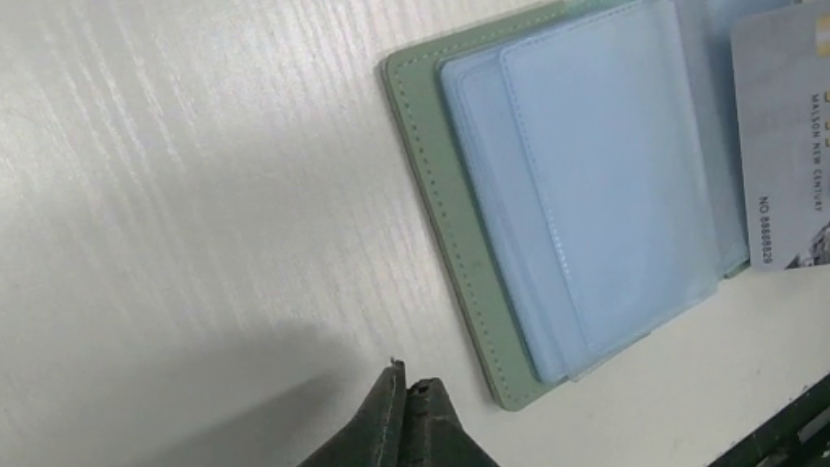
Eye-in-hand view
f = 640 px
> From the wrist camera view, how far is the silvery-white credit card from the fingertips (metres)?
The silvery-white credit card is 0.160 metres away.
